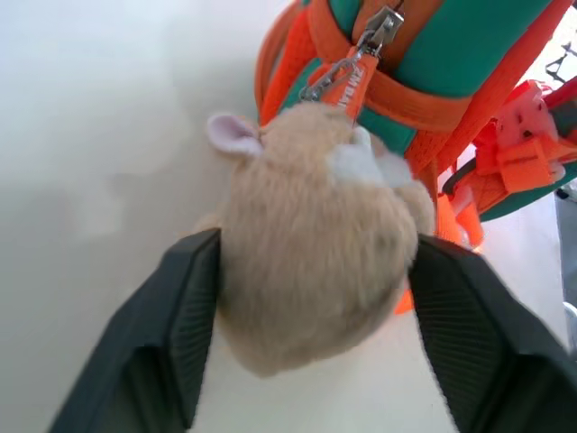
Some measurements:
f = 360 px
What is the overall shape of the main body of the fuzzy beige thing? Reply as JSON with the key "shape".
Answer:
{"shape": "rounded"}
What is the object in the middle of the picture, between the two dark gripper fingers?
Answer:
A beige plush toy
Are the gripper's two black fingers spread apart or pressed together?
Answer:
The two fingers are spread apart.
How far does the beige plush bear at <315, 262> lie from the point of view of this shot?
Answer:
0.081 metres
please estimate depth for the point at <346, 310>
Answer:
0.082 metres
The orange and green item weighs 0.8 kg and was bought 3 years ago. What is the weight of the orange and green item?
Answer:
0.8 kg
